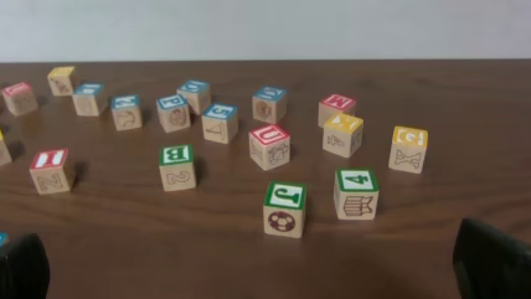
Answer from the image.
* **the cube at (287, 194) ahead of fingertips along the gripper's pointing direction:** 193 mm
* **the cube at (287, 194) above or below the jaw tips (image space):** above
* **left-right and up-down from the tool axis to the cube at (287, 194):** 36 mm to the right, 116 mm down
